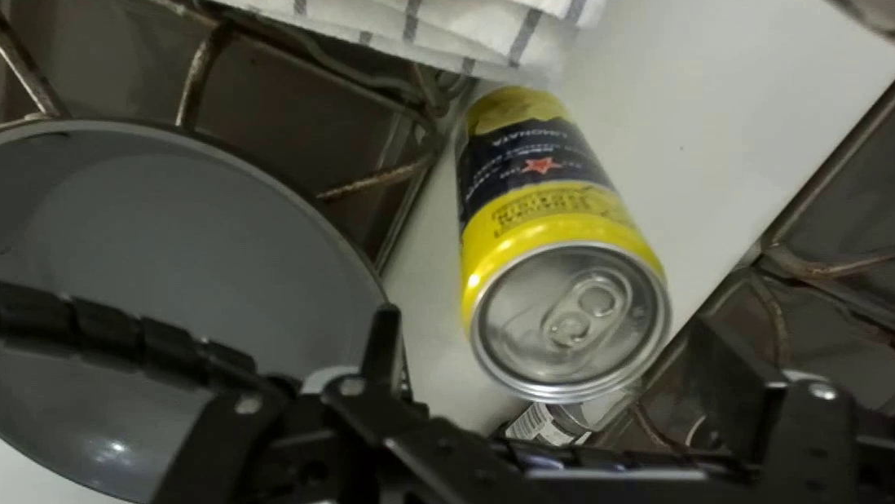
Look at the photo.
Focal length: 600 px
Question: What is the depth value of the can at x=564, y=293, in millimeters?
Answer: I'd estimate 164 mm.

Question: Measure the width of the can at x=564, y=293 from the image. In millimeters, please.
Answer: My estimate is 49 mm.

